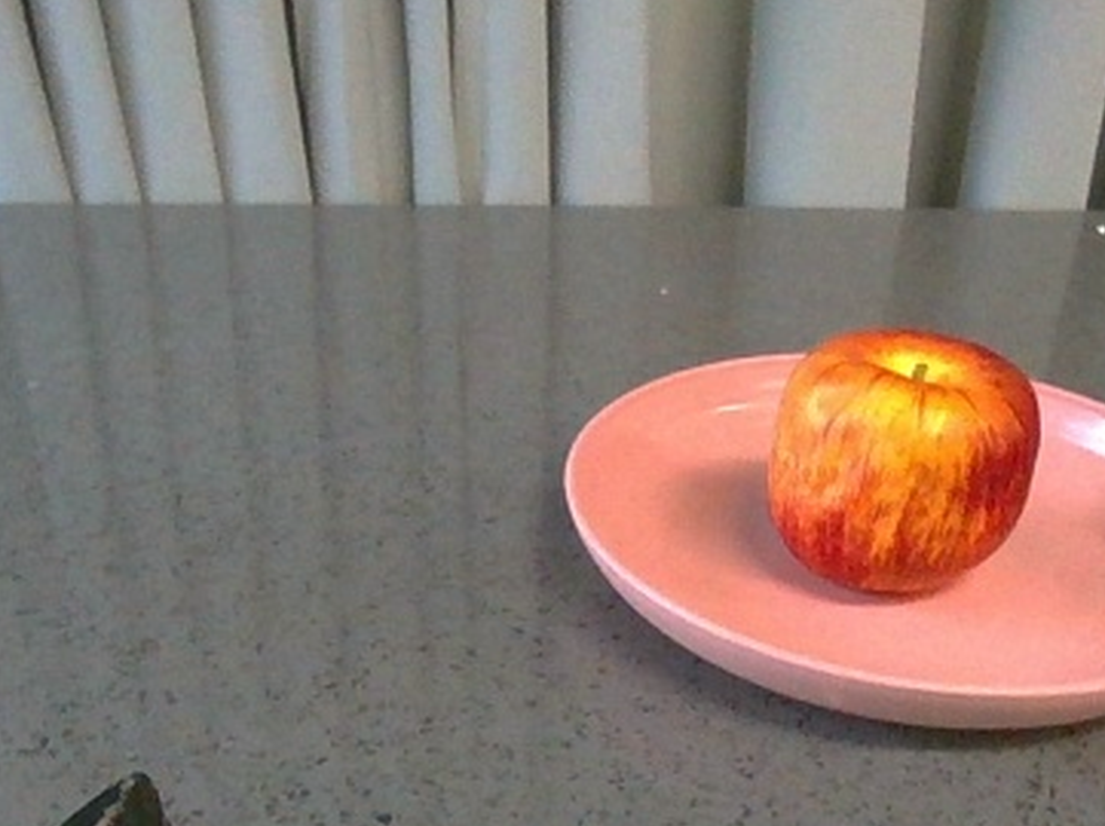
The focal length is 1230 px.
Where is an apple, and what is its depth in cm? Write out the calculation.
Position in the image: (901, 454)
Endpoints: (771, 442), (1031, 485)
Span in the image = √((1031 - 771)² + (485 - 442)²) = 264 px
Physical span ≈ 6.7 cm
Depth = focal length · physical span / span in the image = 1230 · 6.7 / 264 = 31.2 cm
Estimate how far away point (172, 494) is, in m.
0.401
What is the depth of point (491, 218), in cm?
69.9
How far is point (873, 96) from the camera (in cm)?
68.9
